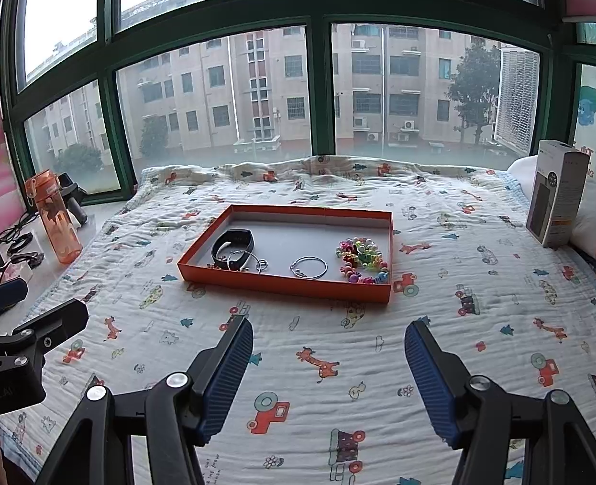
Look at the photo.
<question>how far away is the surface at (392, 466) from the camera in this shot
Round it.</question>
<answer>about 18 cm</answer>
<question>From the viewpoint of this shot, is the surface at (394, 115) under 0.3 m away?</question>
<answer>no</answer>
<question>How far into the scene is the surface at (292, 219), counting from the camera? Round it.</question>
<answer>about 53 cm</answer>
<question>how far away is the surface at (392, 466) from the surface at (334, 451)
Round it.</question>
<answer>about 5 cm</answer>
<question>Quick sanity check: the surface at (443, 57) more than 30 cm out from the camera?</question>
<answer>yes</answer>
